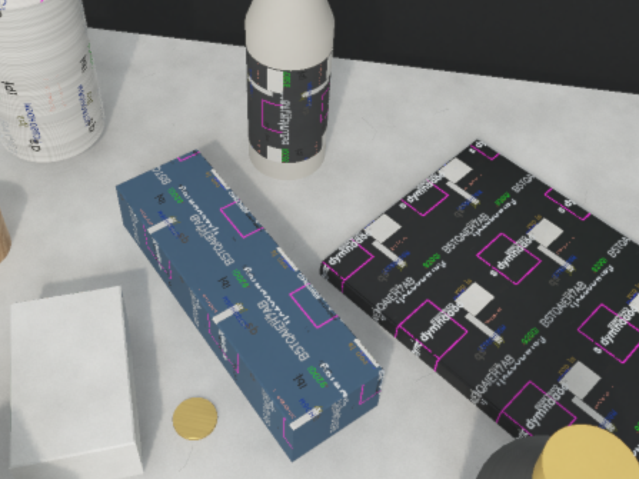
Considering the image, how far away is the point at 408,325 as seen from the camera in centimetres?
42.8

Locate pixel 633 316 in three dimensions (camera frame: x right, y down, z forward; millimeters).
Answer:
(161, 39, 437)

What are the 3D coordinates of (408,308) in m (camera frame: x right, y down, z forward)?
(0.045, 0.035, 0.434)

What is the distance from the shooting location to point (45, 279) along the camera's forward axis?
0.45 meters

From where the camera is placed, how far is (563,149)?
525mm

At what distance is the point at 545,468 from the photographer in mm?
261

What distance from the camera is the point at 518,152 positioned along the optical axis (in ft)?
1.71

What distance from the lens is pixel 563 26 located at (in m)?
0.72

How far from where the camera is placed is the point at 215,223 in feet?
1.42

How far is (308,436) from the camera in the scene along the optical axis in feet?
1.25

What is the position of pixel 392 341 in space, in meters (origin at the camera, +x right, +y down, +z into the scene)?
(0.037, 0.051, 0.434)

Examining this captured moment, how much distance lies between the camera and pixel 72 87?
46.0 centimetres
